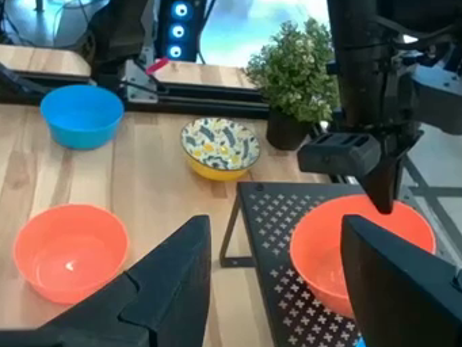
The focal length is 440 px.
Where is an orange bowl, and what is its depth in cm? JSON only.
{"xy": [317, 256], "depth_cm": 38.7}
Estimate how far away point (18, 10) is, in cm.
271.3
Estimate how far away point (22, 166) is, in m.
0.615
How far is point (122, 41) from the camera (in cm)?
65.1
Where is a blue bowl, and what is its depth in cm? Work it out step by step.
Pixel: (81, 107)
Endpoints: (44, 117), (121, 117)
Size in the image = 121 - 44 = 77 px
Real size ~ 11.3 cm
Distance = focal length * real size / size in the image = 440 * 11.3 / 77 = 64.6 cm
